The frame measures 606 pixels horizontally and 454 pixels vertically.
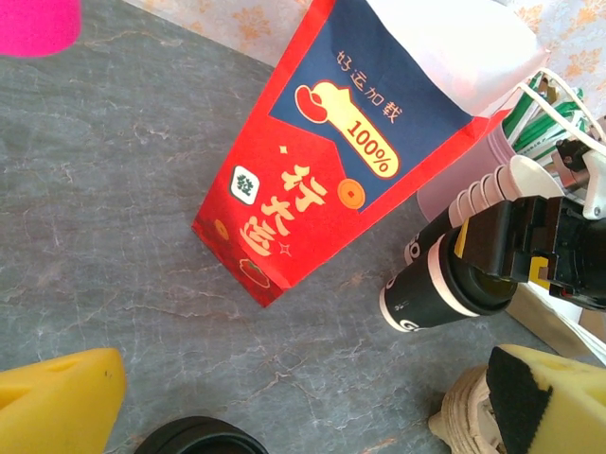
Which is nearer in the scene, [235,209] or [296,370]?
[235,209]

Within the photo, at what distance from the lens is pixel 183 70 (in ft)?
1.593

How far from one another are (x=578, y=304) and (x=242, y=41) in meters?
0.538

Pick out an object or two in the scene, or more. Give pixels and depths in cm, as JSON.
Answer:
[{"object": "coffee cup", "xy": [435, 285], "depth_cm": 35.6}]

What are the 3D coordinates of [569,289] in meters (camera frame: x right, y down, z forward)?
(0.189, 0.043, 0.257)

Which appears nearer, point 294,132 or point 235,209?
point 294,132

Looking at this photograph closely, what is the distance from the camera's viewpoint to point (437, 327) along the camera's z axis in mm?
463

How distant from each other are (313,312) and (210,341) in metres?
0.114

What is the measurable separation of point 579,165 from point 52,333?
1.363 feet

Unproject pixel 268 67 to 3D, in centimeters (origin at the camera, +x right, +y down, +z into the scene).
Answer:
(-4.7, -25.0, 57.7)

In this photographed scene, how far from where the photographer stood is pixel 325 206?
0.255m

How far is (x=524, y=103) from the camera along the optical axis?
0.449 meters

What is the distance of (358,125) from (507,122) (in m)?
0.353

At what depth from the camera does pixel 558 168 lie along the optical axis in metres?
0.293

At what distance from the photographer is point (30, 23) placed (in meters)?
0.208

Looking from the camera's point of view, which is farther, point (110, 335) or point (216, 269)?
point (216, 269)

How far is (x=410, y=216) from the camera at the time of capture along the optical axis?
0.554 metres

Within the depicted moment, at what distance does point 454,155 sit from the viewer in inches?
7.31
